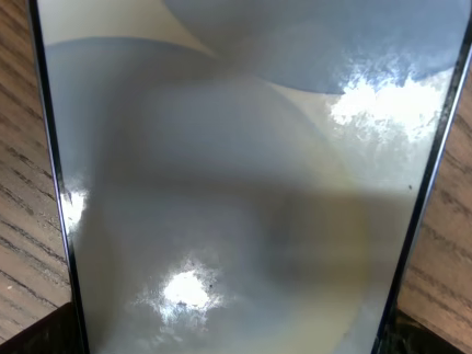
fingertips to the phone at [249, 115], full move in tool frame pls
right 3 millimetres, up 56 millimetres, back 2 millimetres
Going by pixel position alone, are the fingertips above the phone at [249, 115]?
no
